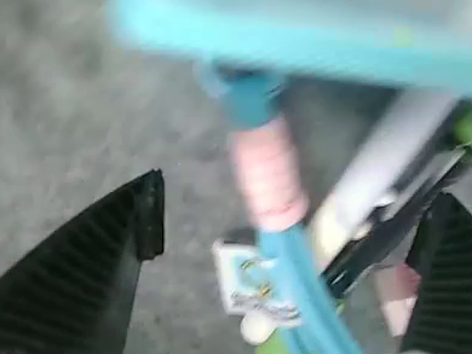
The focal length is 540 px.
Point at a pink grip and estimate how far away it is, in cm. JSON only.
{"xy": [263, 150], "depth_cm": 14.8}
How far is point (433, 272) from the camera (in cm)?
9.9
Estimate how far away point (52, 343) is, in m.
0.081
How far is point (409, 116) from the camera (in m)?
0.140
